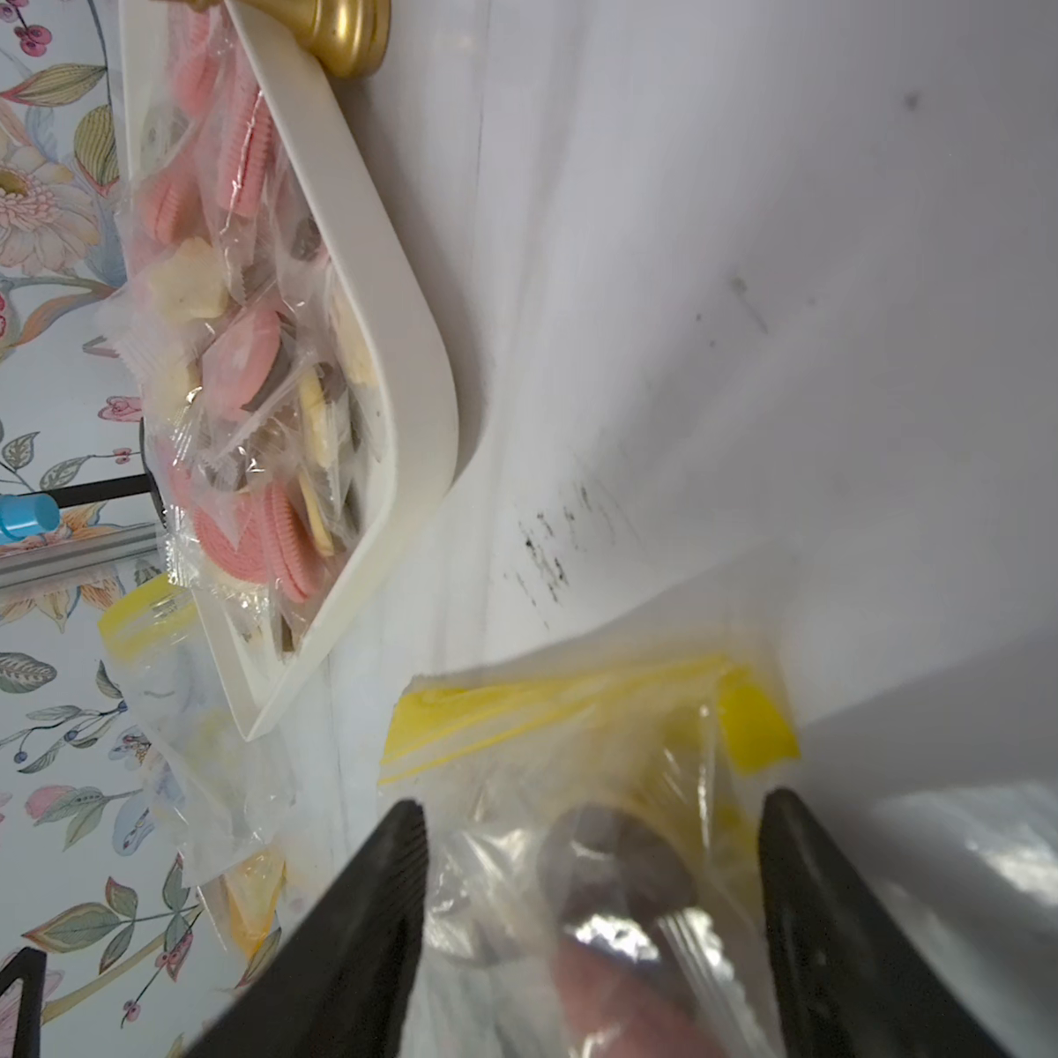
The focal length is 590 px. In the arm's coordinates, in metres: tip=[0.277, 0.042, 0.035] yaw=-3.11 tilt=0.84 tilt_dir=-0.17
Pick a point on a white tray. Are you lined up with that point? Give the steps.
White tray: pixel (407, 479)
Where the gripper would land if it went straight down: (694, 762)
Error right in the image ~ -0.061 m
Error up in the image ~ 0.044 m
Image right, in the arm's axes = (cos(yaw), sin(yaw)) = (cos(-3.11), sin(-3.11)) = (-1.000, -0.032)
Image up, in the arm's axes = (-sin(yaw), cos(yaw)) = (0.032, -1.000)
Move = error right * image right + error up * image up = -0.061 * (-1.000, -0.032) + 0.044 * (0.032, -1.000) = (0.062, -0.042) m
Goal = tip + move = (0.277, 0.042) + (0.062, -0.042) = (0.339, 0.000) m
Distance to move = sqrt(0.062**2 + (-0.042)**2) = 0.075 m
Lined up (within 0.02 m)? 0.075 >= 0.02, so no
